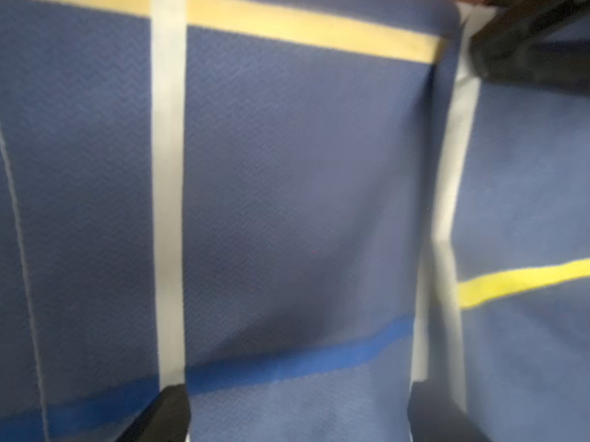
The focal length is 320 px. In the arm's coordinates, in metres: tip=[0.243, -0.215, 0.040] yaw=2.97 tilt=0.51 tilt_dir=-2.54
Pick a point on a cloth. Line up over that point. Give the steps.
Cloth: at (2, 239)
Where the gripper would land: (278, 344)
Gap right in the image ≈ -0.077 m
Gap up in the image ≈ 0.044 m
Image right, in the arm's axes = (cos(yaw), sin(yaw)) = (cos(2.97), sin(2.97)) = (-0.985, 0.171)
Image up, in the arm's axes = (-sin(yaw), cos(yaw)) = (-0.171, -0.985)
Move = gap right × image right + gap up × image up = -0.077 × (-0.985, 0.171) + 0.044 × (-0.171, -0.985) = (0.068, -0.057) m
Goal = tip + move = (0.243, -0.215) + (0.068, -0.057) = (0.311, -0.272) m
Distance to move = √(0.068² + (-0.057)²) = 0.089 m
Lined up before moving (within 0.02 m)? 0.089 ≥ 0.02, so no
